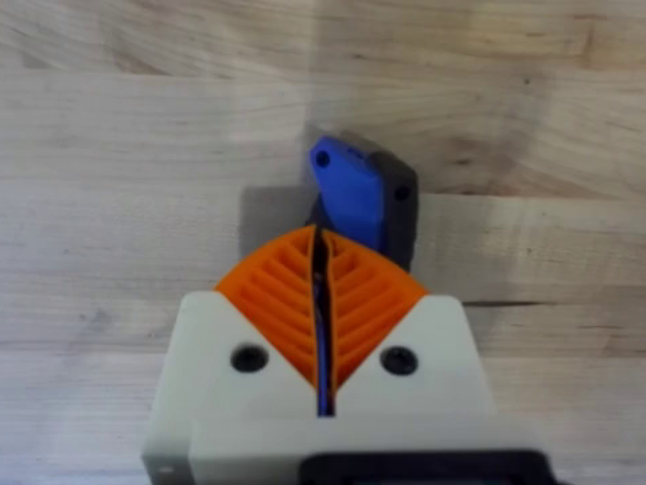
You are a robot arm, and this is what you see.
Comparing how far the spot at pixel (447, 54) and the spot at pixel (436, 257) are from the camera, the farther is the spot at pixel (436, 257).
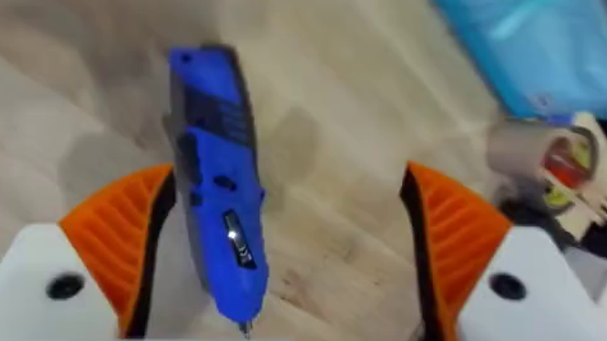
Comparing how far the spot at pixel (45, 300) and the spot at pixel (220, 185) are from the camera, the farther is the spot at pixel (220, 185).
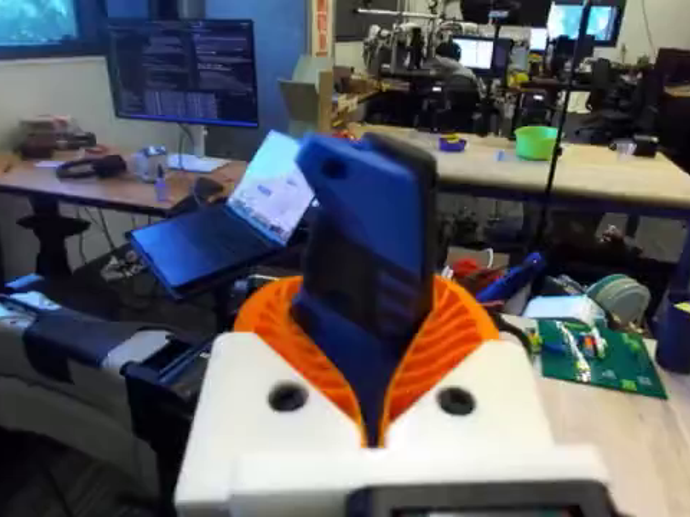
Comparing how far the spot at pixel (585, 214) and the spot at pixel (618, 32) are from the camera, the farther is the spot at pixel (618, 32).
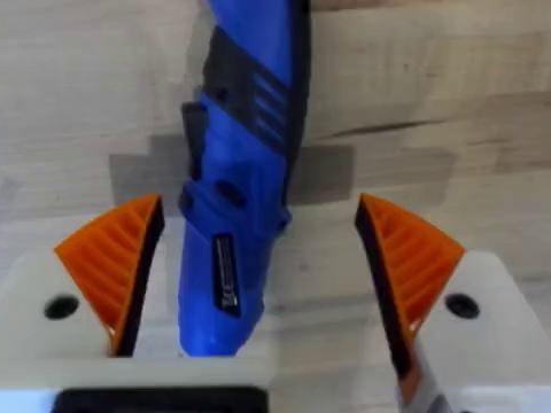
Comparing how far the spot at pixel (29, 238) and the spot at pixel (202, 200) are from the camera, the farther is the spot at pixel (29, 238).
